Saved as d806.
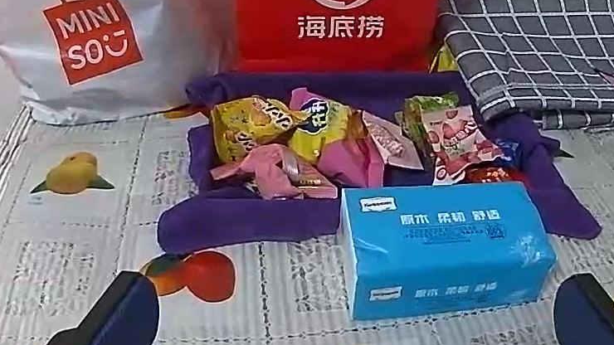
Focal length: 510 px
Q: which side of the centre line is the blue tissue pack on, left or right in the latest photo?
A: Right
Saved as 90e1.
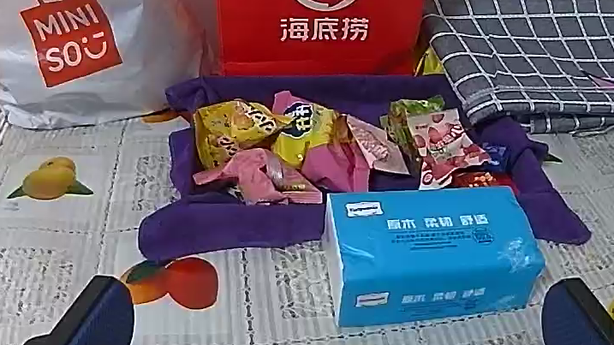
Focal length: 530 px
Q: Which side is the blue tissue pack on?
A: Right
